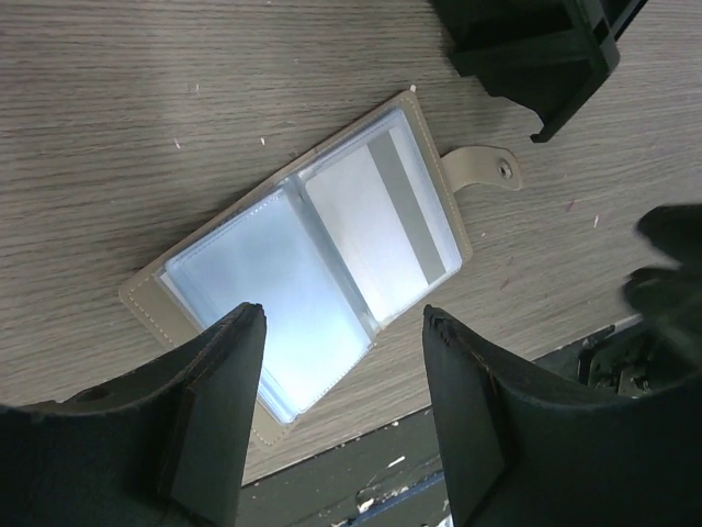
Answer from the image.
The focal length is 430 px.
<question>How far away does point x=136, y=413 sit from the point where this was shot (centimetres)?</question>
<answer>6.1 cm</answer>
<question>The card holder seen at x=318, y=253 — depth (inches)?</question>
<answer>7.8 in</answer>
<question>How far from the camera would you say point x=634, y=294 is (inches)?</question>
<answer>4.9 in</answer>
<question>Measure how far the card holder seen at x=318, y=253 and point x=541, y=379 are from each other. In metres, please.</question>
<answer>0.128 m</answer>
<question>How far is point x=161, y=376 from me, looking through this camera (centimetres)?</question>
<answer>8.5 cm</answer>
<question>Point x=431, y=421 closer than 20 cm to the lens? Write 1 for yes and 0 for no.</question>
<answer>0</answer>
